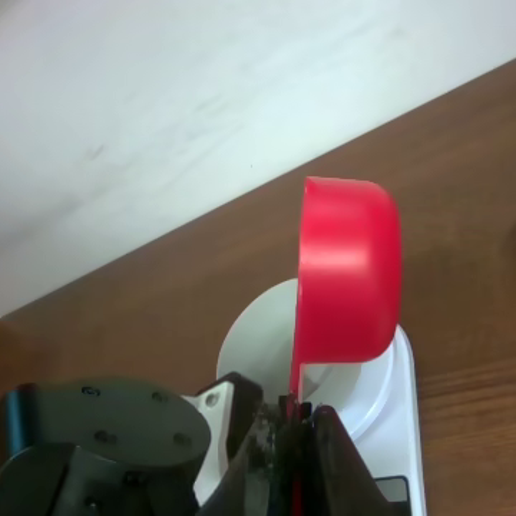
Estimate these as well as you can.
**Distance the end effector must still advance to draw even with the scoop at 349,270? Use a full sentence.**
The approach-axis offset between the TCP and the scoop at 349,270 is 0.9 in.

